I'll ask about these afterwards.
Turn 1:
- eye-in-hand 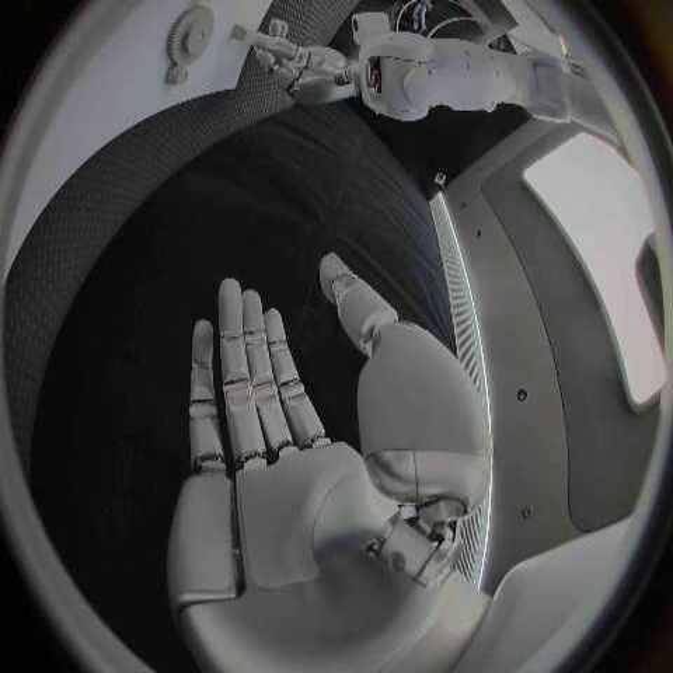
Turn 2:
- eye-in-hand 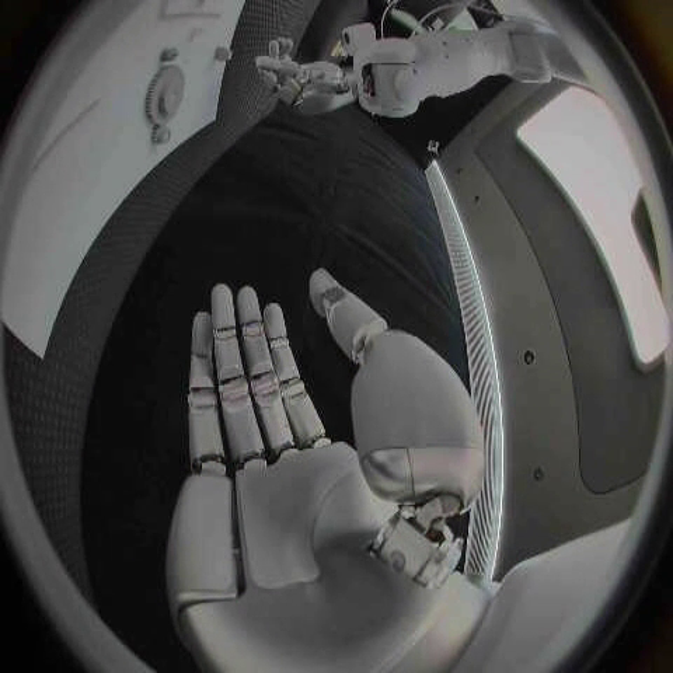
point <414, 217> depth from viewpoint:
4 feet
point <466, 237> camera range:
5 feet
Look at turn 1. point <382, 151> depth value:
5 feet
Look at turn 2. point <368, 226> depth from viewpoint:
3 feet
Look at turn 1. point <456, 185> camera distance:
6 feet
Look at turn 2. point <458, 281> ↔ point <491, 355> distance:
2 feet
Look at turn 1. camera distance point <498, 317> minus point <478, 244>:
-1 foot
